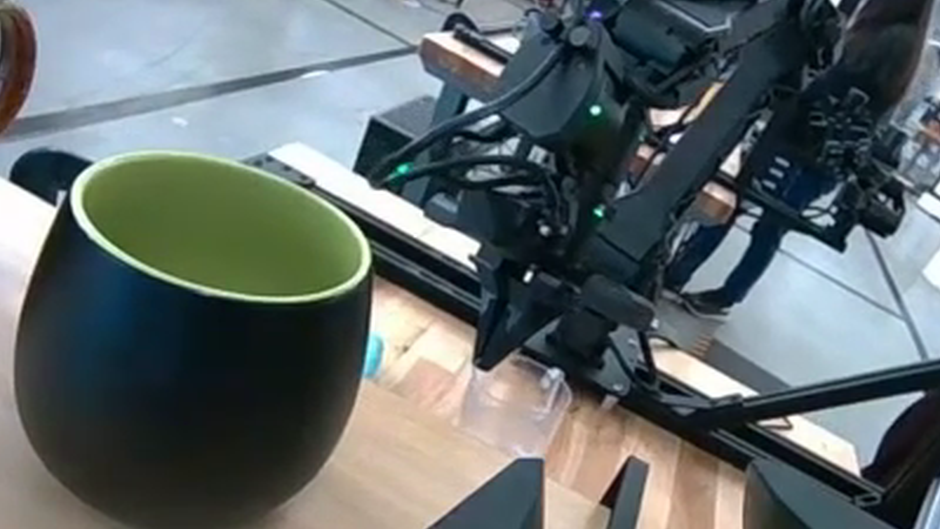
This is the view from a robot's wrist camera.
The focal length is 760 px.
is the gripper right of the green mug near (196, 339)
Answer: Yes.
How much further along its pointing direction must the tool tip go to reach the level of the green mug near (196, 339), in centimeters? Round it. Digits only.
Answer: 10
